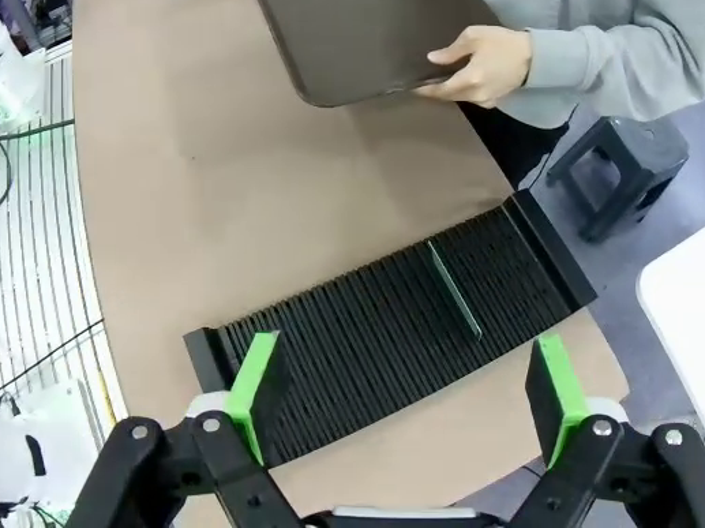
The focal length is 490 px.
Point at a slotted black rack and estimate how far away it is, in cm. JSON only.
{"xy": [377, 337], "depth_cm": 57.3}
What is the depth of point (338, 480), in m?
0.50
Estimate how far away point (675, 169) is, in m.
1.44
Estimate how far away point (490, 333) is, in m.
0.59
